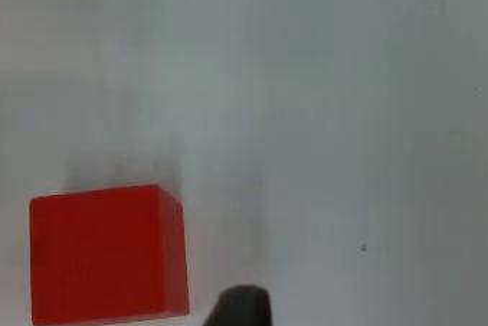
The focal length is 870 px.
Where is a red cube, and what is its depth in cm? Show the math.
Pixel: (107, 250)
Edge pixels: (31, 261), (184, 250)
Size in pixels = sqrt((184 - 31)^2 + (261 - 250)^2) = 153 px
Actual size: about 6.3 cm
Distance = focal length * actual size / size in pixels = 870 * 6.3 / 153 = 35.8 cm
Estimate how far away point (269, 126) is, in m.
0.39
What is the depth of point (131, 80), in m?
0.40
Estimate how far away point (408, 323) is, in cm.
36.7
